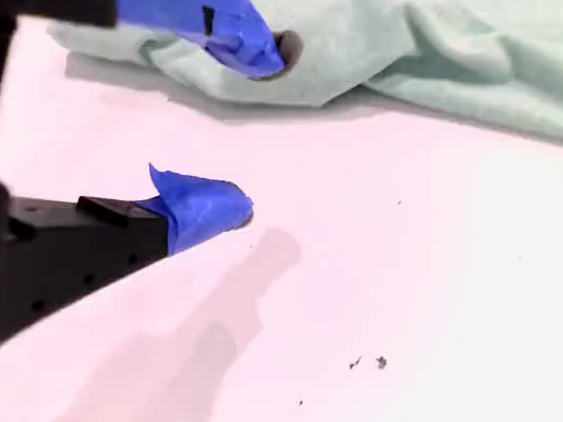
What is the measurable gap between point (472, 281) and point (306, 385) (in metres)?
0.07

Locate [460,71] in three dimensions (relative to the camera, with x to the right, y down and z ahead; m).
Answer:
(0.077, -0.066, 0.193)

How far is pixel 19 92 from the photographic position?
0.868ft

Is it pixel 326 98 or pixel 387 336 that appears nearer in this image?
pixel 387 336

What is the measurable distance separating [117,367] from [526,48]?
0.658ft

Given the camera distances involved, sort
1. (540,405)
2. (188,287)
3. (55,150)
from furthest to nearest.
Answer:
(55,150), (188,287), (540,405)

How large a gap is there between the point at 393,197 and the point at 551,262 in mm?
57

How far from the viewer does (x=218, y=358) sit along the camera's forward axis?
0.499 feet

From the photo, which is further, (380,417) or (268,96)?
(268,96)

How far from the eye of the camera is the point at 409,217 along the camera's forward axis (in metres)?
0.17

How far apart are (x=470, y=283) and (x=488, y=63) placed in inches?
4.06

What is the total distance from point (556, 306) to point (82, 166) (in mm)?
201

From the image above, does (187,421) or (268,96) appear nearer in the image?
(187,421)

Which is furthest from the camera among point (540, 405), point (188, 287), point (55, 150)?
point (55, 150)

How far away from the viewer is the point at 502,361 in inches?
5.36

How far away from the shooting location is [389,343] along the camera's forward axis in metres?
0.14

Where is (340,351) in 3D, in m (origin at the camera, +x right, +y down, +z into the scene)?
(0.019, 0.048, 0.146)

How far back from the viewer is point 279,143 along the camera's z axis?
8.14 inches

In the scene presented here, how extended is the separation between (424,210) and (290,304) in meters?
0.06

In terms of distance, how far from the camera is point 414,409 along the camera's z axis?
0.13m

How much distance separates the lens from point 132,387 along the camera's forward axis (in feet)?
0.50

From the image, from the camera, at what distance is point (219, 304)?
0.537 feet

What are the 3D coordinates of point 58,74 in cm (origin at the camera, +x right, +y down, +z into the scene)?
(-12.8, -8.7, 27.0)
